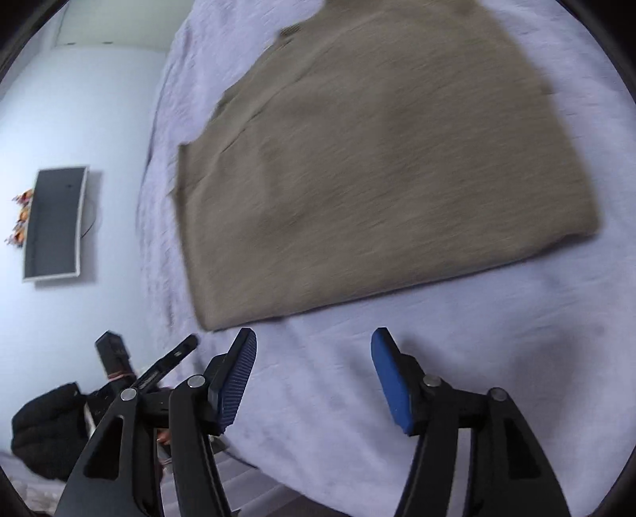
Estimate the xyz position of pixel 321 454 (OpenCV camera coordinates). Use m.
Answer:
(0.009, 0.181, 0.194)

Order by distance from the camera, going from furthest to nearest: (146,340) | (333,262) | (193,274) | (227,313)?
(146,340) → (193,274) → (227,313) → (333,262)

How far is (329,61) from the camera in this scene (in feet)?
0.486

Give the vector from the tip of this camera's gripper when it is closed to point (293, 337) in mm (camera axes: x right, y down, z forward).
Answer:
(-18, 22, 84)

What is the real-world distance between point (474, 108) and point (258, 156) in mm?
188

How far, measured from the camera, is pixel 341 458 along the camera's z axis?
17.6cm

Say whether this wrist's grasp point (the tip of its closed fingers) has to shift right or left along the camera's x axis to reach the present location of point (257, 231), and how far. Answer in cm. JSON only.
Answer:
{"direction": "left", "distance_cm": 5.1}

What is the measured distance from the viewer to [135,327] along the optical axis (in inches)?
43.47

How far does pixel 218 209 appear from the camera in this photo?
261mm

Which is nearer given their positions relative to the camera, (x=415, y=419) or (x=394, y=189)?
(x=415, y=419)

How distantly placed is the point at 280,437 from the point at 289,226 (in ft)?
0.771

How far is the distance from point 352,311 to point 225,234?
164 mm

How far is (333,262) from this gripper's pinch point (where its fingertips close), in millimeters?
61

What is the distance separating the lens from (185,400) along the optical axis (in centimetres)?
6.8

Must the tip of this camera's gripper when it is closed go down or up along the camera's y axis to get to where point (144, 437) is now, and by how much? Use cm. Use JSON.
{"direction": "down", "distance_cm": 1.9}

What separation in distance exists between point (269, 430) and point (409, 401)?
0.255 m

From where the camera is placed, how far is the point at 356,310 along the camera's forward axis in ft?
0.542

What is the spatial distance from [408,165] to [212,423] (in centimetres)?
15.6

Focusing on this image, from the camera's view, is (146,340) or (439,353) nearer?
(439,353)

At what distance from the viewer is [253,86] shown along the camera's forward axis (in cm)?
21.3

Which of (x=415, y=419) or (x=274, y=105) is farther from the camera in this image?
(x=274, y=105)

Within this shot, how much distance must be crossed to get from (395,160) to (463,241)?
6.2 cm

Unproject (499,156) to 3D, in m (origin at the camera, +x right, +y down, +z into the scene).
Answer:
(0.097, -0.060, 0.090)

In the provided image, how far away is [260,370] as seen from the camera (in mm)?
253

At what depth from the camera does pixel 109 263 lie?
1.009 metres

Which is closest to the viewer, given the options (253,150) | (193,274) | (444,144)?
(444,144)

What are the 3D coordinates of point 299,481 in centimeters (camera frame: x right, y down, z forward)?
(-1.6, 25.6, 22.0)
